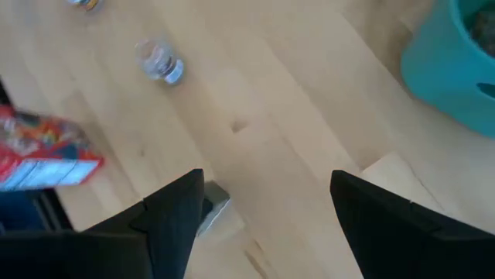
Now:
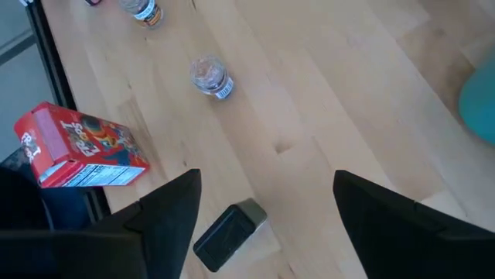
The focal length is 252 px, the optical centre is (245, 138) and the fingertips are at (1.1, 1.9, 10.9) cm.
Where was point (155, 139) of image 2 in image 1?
[106, 132]
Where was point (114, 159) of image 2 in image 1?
[58, 155]
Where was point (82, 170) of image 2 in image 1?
[18, 169]
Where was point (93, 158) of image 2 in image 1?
[30, 155]
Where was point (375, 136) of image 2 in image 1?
[329, 108]
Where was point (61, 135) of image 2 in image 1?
out of view
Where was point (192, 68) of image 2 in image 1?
[136, 51]
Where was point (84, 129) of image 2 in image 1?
[18, 125]
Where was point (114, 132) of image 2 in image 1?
[57, 126]
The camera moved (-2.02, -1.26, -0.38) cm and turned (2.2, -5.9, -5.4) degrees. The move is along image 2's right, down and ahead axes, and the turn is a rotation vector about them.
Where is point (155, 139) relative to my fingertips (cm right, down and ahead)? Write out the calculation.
Match in image 1: (106, 132)
Lens distortion: small
Corrected for the turn = (106, 132) rotated by (-2.2, 5.9, 5.4) degrees = (139, 131)
Disparity in x = 139 - 155 = -16 px
Pixels from centre = 139 - 245 = -106 px
Depth = (focal length * move right - pixels from centre * move ahead) / disparity = (252 * (-2.02) - (-106) * (-0.38)) / (-16) = (-509.04 - 40.28) / (-16) = -549.32 / (-16) = 34.3 cm
Right of the camera ~ -12.4 cm
Down from the camera ~ 0.2 cm
From the fingertips = (right, down, depth) - fingertips = (-12.4, 0.2, 34.3) - (1.1, 1.9, 10.9) = (-13.5, -1.7, 23.4) cm
Between the fingers? no
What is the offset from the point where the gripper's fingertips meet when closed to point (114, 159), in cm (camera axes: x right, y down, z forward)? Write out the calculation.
Match in image 1: (58, 155)
Lens distortion: small
Corrected for the turn = (58, 155) rotated by (-2.2, 5.9, 5.4) degrees = (94, 148)
Disparity in x = 94 - 114 = -20 px
Pixels from centre = 94 - 245 = -151 px
Depth = (focal length * move right - pixels from centre * move ahead) / disparity = (252 * (-2.02) - (-151) * (-0.38)) / (-20) = (-509.04 - 57.38) / (-20) = -566.42 / (-20) = 28.3 cm
Right of the camera = (x - centre x) * depth / focal length = (114 - 245) * 28.3 / 252 = -14.7 cm
Down from the camera = (y - centre y) * depth / focal length = (159 - 138) * 28.3 / 252 = 2.4 cm
From the fingertips = (right, down, depth) - fingertips = (-14.7, 2.4, 28.3) - (1.1, 1.9, 10.9) = (-15.8, 0.5, 17.4) cm
Between the fingers? no
